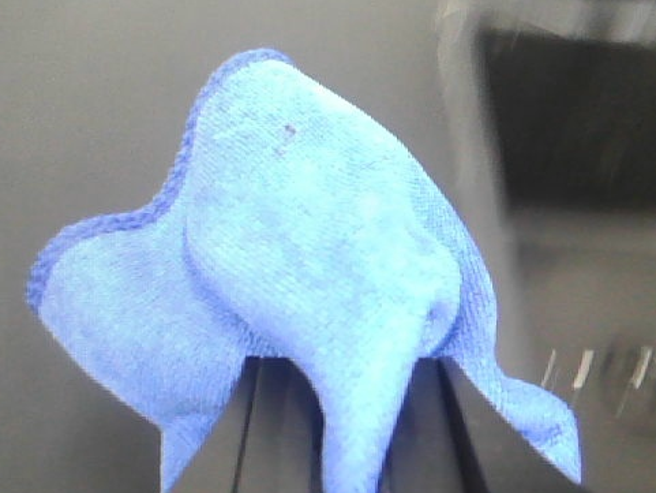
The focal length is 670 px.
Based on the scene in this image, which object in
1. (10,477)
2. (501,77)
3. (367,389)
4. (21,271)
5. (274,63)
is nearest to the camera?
(367,389)

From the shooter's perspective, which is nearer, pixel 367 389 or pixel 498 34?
pixel 367 389

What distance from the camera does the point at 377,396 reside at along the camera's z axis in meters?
0.104

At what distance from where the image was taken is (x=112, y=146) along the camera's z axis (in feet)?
1.441

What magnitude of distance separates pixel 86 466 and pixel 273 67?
0.247m

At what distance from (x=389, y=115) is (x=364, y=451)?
406mm

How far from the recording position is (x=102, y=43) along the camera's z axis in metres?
0.495

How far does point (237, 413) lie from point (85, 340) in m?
0.054

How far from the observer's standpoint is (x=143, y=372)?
0.444ft

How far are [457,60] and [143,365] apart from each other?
17.77 inches

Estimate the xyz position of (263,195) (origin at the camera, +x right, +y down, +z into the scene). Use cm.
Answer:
(-1.2, -1.0, 13.2)

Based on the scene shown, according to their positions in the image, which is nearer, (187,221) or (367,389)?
(367,389)

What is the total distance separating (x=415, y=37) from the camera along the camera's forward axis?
21.24 inches

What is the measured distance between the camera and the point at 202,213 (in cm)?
13.7

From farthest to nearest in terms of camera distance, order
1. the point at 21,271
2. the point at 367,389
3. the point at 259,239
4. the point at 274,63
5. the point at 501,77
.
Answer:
the point at 501,77, the point at 21,271, the point at 274,63, the point at 259,239, the point at 367,389

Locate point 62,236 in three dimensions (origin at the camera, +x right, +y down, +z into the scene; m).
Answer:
(-0.060, -0.002, 0.155)

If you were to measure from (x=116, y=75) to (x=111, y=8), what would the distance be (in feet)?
0.248

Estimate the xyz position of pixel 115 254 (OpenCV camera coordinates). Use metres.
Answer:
(-0.046, 0.002, 0.149)

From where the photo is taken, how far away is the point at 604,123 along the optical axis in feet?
1.743

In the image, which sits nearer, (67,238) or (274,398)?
(274,398)

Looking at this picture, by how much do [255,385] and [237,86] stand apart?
0.071 metres

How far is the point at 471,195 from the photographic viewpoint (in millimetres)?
453

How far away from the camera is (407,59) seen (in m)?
0.523
